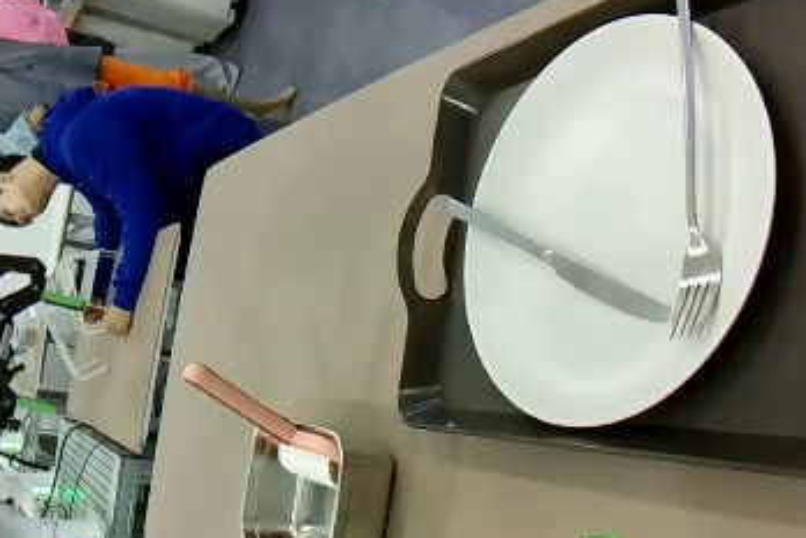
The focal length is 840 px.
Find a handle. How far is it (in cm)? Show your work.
Location: (195, 372)
Opposite edges: (185, 367), (294, 438)
Apparent span = sqrt((294 - 185)^2 + (438 - 367)^2) = 130 px
Actual span: about 10.9 cm
Depth = focal length * actual span / apparent span = 840 * 10.9 / 130 = 70.4 cm
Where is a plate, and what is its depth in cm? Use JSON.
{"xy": [587, 172], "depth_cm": 52.8}
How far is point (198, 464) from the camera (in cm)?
108.8
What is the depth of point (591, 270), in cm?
50.1
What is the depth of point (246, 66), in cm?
408.2
